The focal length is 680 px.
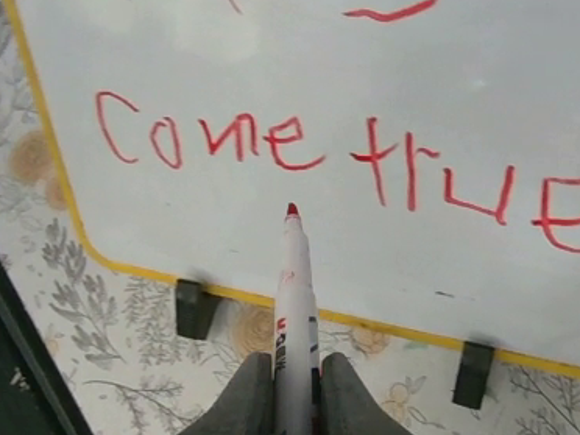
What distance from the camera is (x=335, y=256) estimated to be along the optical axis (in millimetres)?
299

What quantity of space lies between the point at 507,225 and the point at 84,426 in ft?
0.843

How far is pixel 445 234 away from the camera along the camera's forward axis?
0.881 feet

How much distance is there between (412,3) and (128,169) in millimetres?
161

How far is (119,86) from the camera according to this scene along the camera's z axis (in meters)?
0.308

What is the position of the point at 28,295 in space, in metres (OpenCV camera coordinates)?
(-0.162, 0.049, 0.419)

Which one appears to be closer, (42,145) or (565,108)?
(565,108)

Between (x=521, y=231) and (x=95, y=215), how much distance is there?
0.216 metres

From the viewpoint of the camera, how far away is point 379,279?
0.295 meters

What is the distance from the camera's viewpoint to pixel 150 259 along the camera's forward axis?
1.170 feet

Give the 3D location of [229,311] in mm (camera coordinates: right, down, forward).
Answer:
(-33, 52, 367)

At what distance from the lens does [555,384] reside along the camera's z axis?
29.6cm

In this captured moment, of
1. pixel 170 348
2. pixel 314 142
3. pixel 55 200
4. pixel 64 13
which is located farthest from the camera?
pixel 55 200

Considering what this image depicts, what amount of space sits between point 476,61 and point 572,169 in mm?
50

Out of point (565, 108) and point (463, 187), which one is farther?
point (463, 187)

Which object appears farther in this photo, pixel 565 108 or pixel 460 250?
pixel 460 250

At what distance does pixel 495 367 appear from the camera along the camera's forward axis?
0.308m

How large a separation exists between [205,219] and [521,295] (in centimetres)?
14.8

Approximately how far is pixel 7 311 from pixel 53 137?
0.140m

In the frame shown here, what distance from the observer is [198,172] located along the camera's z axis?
311 mm

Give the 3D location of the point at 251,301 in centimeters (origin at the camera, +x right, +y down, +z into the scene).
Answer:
(-1.9, 4.3, 34.0)

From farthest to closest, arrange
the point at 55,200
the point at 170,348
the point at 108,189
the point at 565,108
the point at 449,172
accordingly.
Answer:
the point at 55,200 → the point at 170,348 → the point at 108,189 → the point at 449,172 → the point at 565,108

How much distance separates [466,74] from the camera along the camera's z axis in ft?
0.767
